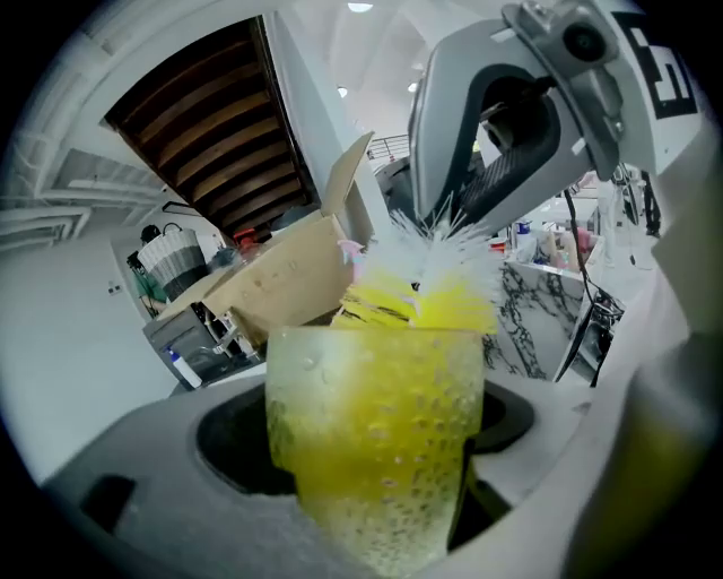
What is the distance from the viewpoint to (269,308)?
50.5 centimetres

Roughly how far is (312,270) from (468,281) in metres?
0.472

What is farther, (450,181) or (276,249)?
(276,249)

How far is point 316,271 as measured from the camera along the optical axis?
49.4 centimetres

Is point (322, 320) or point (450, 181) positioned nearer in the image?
point (450, 181)

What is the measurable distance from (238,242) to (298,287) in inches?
21.94

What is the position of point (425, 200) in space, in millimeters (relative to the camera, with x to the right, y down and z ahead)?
(27, -39, 71)

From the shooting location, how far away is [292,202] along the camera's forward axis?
2020 millimetres

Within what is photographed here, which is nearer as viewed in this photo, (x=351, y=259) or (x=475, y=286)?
(x=475, y=286)

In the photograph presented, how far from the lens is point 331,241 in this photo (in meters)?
0.468

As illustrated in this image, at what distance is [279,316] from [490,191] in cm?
59.7

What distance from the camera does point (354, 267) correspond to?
1.627ft

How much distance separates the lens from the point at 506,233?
0.643 m

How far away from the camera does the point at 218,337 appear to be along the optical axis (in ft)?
2.240

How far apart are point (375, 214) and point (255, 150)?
1643mm

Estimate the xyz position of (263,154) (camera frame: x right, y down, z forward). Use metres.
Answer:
(-1.040, -1.332, 1.312)

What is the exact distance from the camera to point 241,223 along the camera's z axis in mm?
1918
